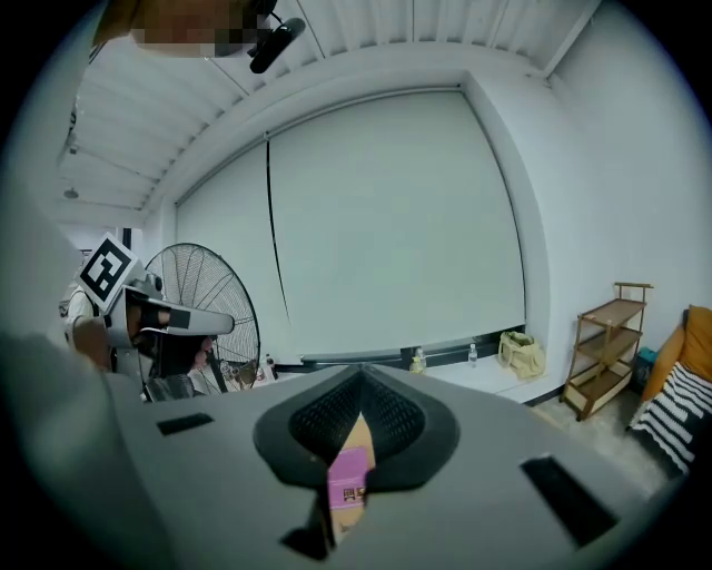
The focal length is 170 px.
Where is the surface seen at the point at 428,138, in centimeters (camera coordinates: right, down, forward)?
(49.7, -103.2, 91.2)

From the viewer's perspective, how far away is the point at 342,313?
1.122 meters

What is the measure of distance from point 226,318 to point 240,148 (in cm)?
204.5

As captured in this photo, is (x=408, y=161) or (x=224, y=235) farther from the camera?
(x=224, y=235)

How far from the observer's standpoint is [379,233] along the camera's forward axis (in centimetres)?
103.5

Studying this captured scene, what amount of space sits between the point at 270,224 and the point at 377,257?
34.36 inches

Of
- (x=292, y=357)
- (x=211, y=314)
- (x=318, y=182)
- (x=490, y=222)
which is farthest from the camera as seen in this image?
(x=292, y=357)

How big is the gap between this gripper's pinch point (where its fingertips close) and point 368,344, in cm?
105.9

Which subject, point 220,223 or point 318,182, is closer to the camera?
point 318,182

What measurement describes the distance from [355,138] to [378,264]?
96.0cm

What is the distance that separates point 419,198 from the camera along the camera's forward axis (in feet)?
3.177

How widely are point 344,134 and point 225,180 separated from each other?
1.277 metres

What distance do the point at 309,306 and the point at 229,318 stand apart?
3.304 ft

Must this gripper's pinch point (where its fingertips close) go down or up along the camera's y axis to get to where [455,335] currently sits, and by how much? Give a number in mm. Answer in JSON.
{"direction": "down", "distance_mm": 276}

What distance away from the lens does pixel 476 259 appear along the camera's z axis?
930 mm

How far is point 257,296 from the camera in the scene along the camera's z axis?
1265 millimetres

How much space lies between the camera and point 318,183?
1.086 metres

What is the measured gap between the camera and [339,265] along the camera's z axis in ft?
3.608

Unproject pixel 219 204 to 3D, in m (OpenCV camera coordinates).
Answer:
(-1.390, -0.813, 1.316)

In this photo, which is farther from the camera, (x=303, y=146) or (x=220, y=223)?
(x=220, y=223)

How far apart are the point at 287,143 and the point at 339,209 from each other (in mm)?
840

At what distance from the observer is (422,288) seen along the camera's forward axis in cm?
101.2

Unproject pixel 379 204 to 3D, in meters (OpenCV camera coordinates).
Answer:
(0.140, -0.522, 1.019)

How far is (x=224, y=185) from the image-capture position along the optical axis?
1.292 metres

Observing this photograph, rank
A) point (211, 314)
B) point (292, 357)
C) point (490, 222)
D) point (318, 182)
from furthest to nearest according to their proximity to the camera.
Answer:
1. point (292, 357)
2. point (318, 182)
3. point (490, 222)
4. point (211, 314)

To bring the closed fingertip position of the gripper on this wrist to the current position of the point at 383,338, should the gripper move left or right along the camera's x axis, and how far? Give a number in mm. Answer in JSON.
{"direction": "right", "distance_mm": 173}

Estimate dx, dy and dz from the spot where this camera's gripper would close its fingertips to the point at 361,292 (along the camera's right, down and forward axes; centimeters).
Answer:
(2.5, -0.7, 98.0)
